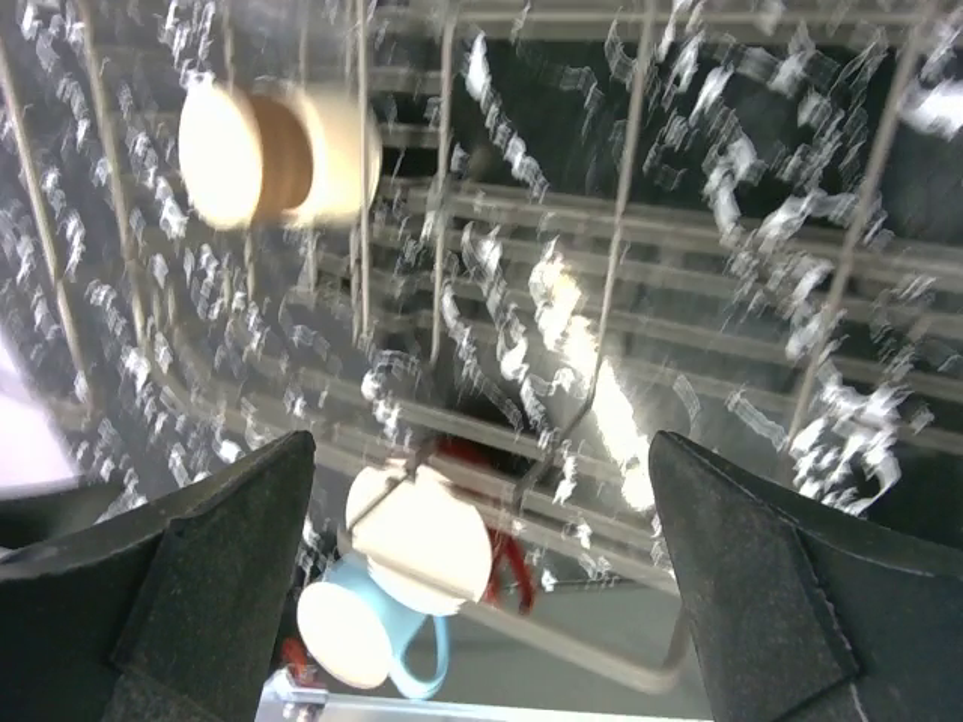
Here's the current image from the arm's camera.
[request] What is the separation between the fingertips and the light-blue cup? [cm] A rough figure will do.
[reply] 33 centimetres
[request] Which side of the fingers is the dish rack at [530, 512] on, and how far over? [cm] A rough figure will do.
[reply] 3 centimetres right
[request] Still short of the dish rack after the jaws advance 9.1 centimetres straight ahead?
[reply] yes
